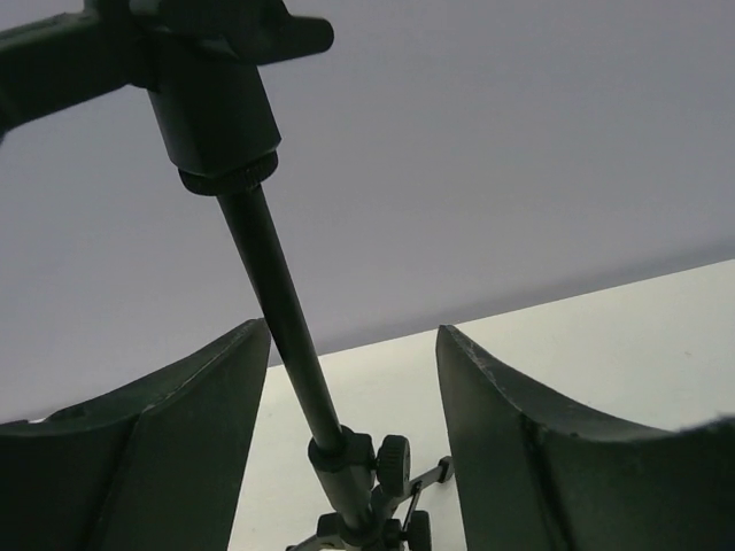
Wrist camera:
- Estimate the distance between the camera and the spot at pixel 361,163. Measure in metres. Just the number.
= 0.332
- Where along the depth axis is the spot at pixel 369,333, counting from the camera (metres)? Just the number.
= 0.438
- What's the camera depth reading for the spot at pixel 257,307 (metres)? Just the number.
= 0.394
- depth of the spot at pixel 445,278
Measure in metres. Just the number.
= 0.414
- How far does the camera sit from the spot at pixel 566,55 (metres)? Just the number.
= 0.310
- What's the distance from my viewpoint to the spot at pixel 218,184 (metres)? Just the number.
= 0.092
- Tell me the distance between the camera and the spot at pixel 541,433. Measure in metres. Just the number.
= 0.064
